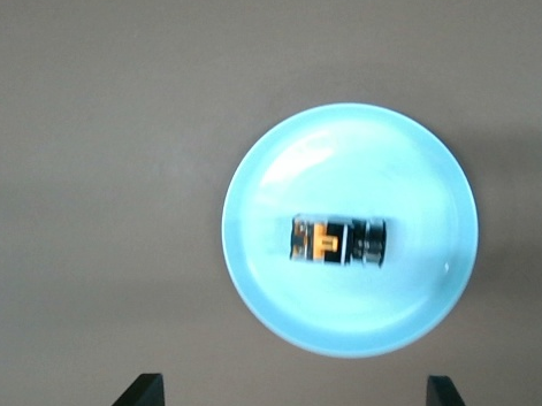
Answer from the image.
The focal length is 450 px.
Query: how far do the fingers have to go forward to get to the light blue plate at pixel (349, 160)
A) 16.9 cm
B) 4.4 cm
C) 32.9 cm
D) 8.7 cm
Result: A
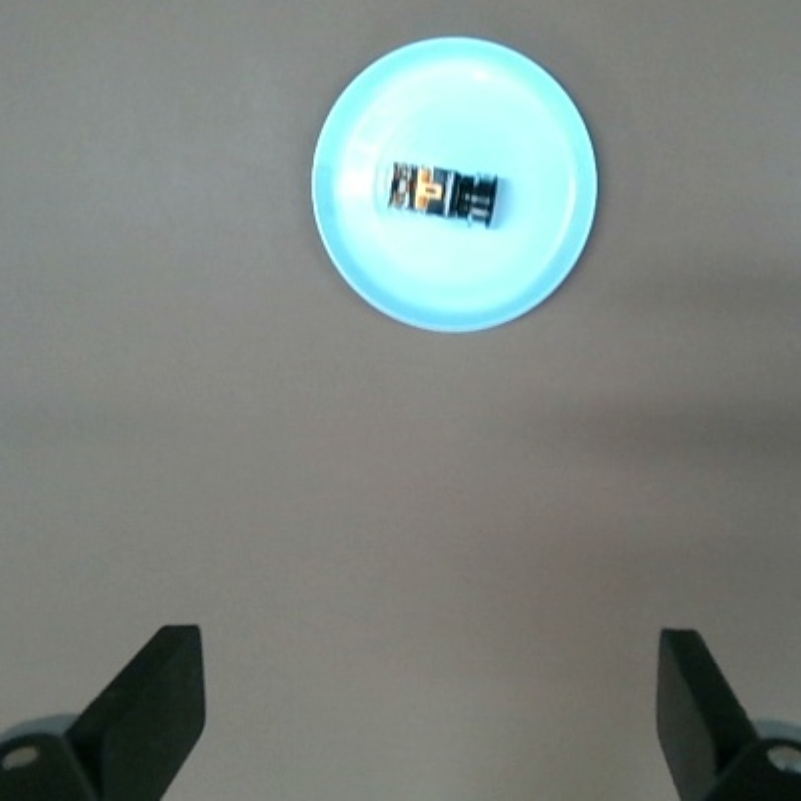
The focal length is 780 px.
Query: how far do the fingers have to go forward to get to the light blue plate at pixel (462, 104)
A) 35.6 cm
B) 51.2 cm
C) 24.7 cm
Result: A
